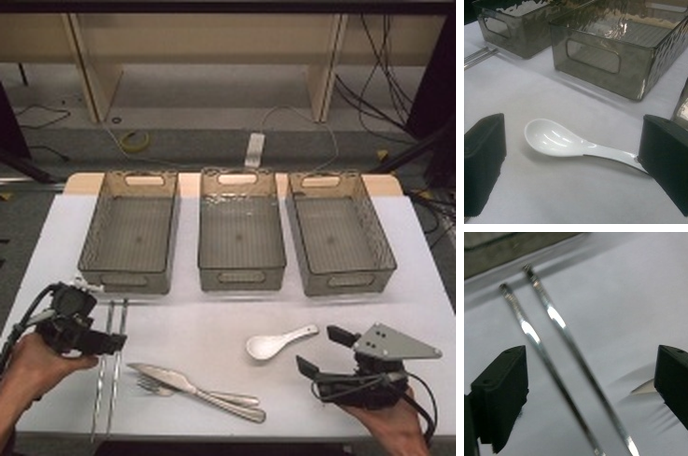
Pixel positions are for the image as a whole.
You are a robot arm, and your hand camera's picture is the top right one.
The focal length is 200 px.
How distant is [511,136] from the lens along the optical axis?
0.234 m

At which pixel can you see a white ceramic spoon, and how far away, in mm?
[555, 137], 219 mm

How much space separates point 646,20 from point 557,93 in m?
0.296

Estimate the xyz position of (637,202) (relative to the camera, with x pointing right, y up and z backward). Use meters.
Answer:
(0.054, -0.079, -0.183)

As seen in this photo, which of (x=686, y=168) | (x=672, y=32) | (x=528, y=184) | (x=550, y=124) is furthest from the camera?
(x=672, y=32)

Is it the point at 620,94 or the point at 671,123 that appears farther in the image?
the point at 620,94

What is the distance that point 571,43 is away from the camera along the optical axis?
279 millimetres

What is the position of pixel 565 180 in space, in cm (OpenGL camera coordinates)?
(-1.1, -6.7, -19.6)

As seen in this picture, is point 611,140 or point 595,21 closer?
point 611,140

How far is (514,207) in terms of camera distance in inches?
6.95

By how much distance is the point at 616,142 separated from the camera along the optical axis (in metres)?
0.229

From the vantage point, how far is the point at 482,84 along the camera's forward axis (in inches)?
12.19

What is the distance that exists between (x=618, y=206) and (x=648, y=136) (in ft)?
0.365

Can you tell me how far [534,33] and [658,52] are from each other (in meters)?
0.207

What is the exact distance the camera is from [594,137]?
23.4 cm

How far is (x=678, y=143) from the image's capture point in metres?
0.077

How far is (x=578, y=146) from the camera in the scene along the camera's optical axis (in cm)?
21.2

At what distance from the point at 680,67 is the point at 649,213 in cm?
23.8
